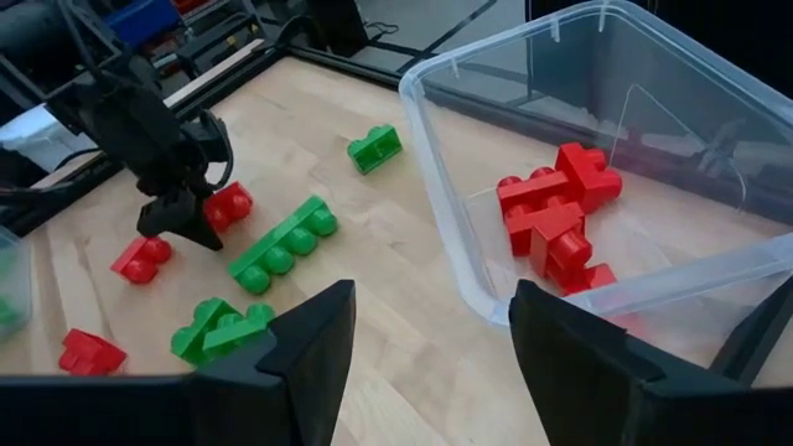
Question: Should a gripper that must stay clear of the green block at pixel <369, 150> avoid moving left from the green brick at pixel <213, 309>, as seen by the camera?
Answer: no

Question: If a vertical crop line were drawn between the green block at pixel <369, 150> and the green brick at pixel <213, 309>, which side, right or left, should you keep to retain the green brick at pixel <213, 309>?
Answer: left

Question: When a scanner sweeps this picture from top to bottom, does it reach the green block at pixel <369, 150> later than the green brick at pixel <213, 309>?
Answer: no

